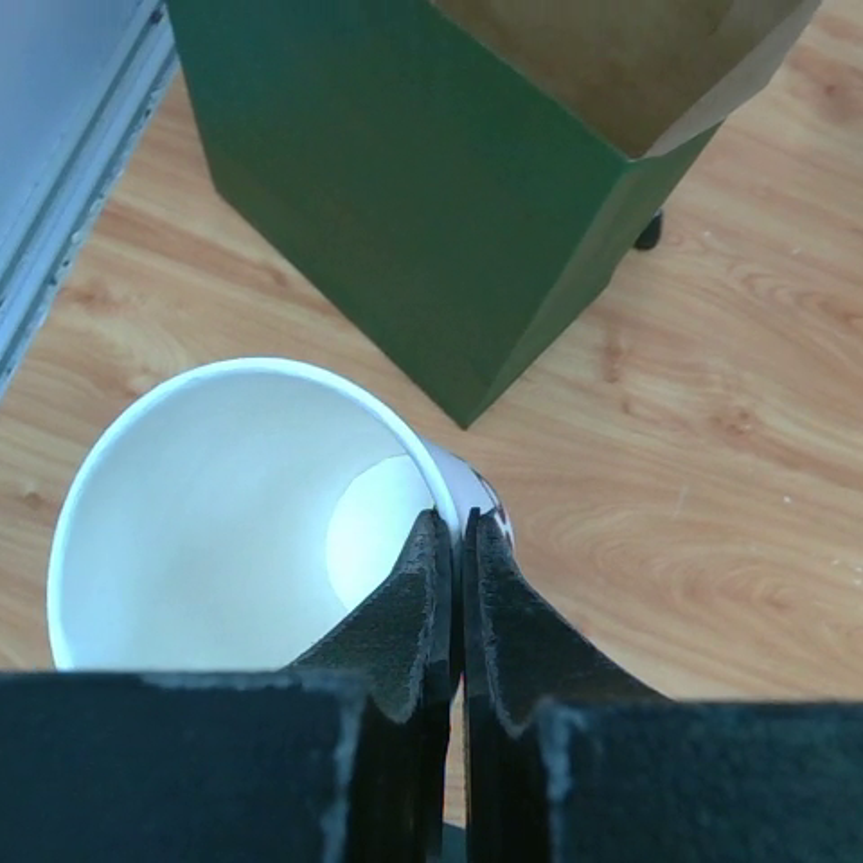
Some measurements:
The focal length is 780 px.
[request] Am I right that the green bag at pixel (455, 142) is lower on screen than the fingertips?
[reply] No
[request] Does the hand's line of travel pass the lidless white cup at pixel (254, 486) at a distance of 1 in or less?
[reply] No
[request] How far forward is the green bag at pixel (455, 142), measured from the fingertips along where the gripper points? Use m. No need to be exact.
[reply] 0.15 m
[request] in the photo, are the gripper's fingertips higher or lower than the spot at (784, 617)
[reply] Higher
